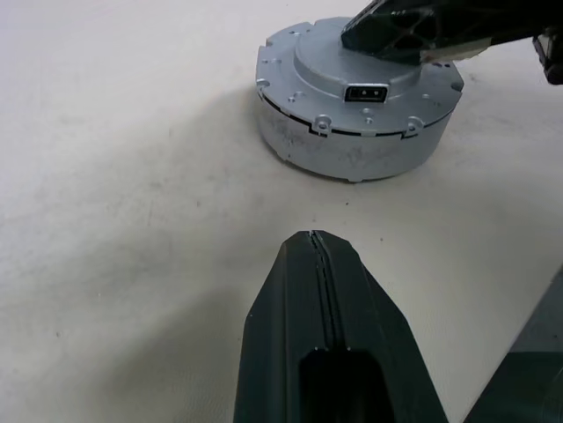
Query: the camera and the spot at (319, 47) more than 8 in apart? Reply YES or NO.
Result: NO
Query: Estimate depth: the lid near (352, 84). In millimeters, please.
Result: 131 mm
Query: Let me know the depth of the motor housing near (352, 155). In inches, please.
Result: 5.4 in
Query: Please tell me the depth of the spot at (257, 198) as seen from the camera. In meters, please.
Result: 0.146 m
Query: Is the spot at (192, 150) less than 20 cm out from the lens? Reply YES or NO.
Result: YES
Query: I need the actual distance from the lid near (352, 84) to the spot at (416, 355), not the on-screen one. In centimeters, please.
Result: 10.2 cm
